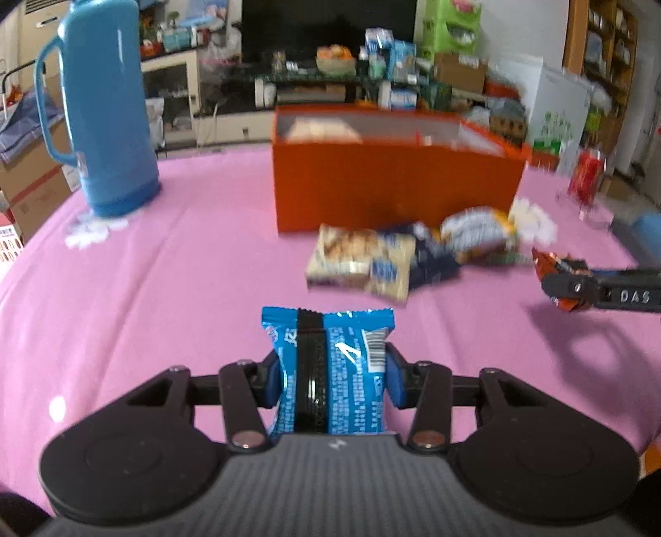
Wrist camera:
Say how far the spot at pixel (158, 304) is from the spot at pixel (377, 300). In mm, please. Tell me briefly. roughly 190 mm
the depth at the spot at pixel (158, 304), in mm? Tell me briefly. Close to 231 mm.
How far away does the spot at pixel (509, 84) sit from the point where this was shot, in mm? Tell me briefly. Roughly 1402 mm from the viewpoint.
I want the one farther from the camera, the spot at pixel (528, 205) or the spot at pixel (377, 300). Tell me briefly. Probably the spot at pixel (528, 205).
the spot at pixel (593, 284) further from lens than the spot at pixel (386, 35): no
